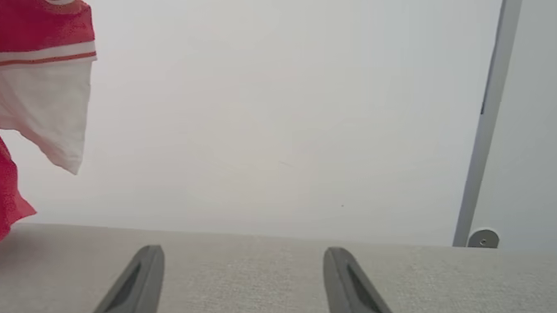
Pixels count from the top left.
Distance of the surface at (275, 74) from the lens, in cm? approx. 57.1 centimeters
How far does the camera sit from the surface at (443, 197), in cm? approx. 62.1 centimeters
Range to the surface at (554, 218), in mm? approx. 642 millimeters
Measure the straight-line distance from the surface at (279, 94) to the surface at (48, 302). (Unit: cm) approx. 39.0 centimeters
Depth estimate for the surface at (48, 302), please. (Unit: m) approx. 0.311 meters
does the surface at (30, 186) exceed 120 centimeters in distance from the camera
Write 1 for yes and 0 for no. 0
